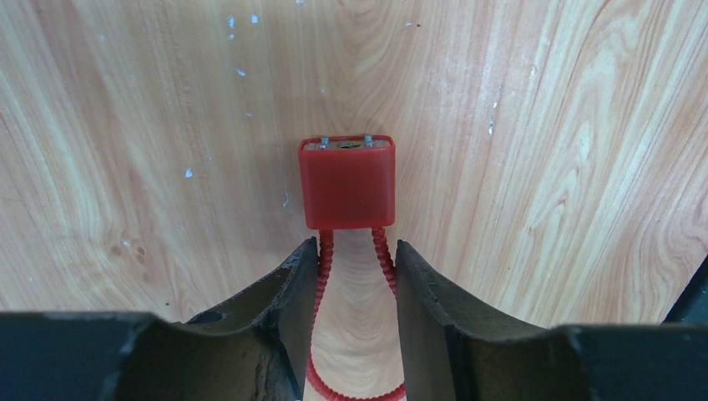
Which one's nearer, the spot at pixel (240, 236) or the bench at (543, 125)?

Going with the bench at (543, 125).

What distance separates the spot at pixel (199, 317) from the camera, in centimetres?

Its depth is about 7.4 cm.

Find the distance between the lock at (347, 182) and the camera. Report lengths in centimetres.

Roughly 13.1 cm.

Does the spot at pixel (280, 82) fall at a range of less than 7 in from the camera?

Yep

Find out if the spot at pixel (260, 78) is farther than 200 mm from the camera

Nope

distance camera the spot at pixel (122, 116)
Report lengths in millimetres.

It's roughly 132 mm from the lens.

